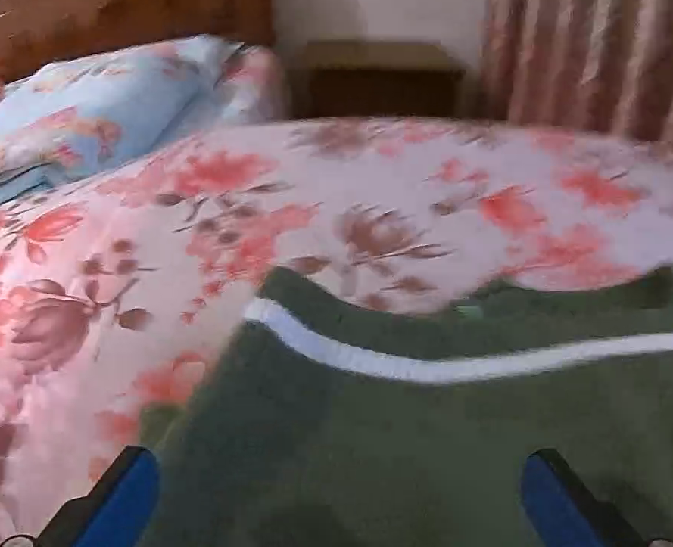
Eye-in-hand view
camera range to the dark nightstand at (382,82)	128.5cm
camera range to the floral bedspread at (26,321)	21.3cm
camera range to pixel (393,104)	132.6cm
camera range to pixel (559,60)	98.0cm
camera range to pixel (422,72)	126.7cm
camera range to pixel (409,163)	33.3cm
